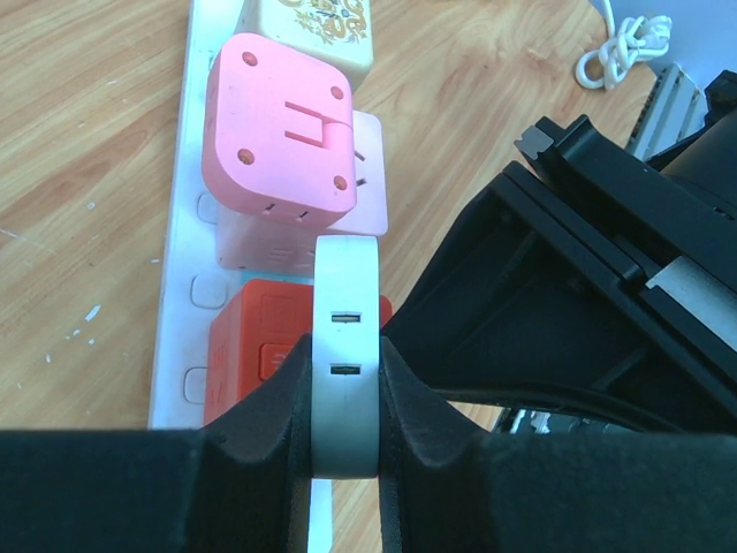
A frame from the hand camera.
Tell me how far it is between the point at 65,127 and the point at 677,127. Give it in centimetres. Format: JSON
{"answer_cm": 59.5}
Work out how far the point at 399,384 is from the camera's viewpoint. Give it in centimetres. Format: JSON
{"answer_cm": 10.3}
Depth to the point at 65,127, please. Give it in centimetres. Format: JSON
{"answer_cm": 24.4}
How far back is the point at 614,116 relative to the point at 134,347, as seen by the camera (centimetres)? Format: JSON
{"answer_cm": 27.4}
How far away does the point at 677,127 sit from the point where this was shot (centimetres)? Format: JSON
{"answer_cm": 56.0}
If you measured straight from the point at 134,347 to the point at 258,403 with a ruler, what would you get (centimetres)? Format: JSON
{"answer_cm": 16.3}
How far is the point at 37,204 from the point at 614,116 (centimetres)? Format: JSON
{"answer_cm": 50.0}
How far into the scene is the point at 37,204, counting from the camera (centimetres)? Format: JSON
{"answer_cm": 22.7}
